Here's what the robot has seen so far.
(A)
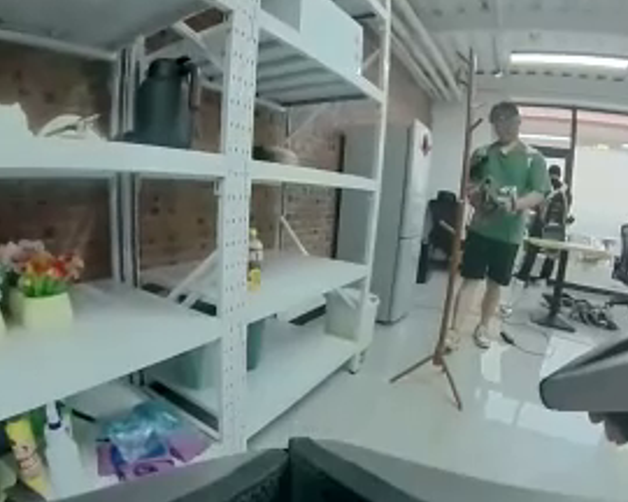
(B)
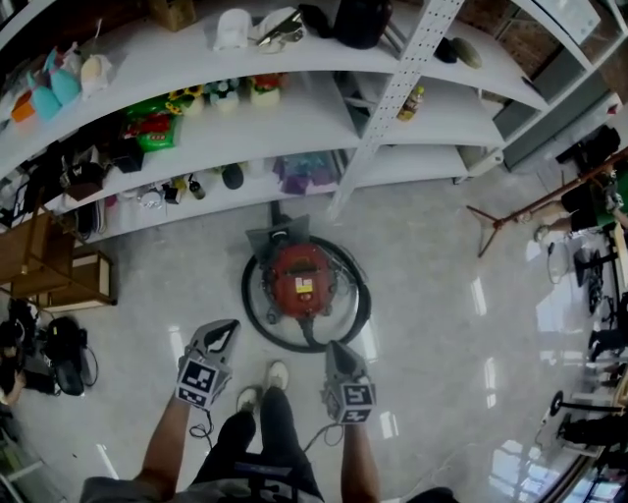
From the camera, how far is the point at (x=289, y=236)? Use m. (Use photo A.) 2.13
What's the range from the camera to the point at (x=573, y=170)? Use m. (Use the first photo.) 4.36
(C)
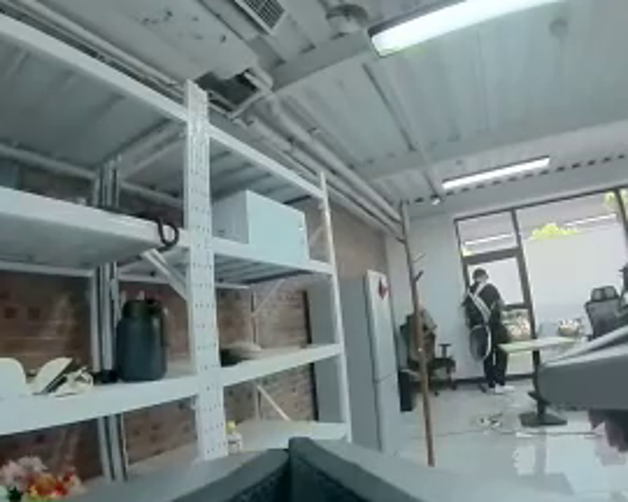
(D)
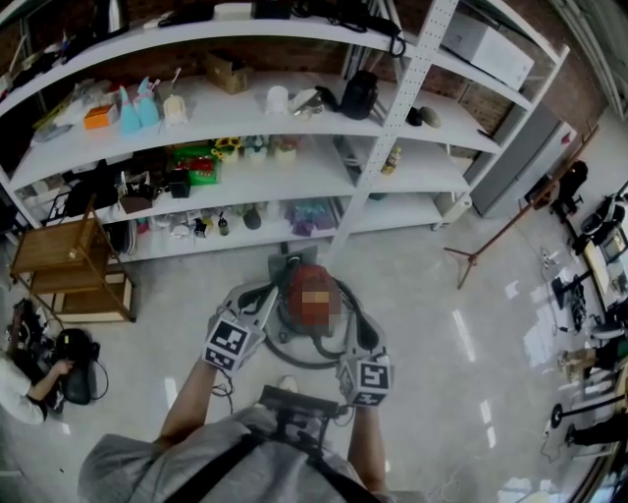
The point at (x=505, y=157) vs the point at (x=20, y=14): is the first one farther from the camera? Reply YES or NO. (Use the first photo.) YES.
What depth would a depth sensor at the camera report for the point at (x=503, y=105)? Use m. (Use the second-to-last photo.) 2.94
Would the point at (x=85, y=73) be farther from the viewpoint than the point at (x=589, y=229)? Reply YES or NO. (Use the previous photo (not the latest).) NO.
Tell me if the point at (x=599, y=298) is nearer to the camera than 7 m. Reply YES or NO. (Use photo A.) YES.
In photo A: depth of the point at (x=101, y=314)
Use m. 0.83
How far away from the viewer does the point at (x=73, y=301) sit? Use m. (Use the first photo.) 0.90
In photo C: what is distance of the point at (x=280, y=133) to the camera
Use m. 2.45
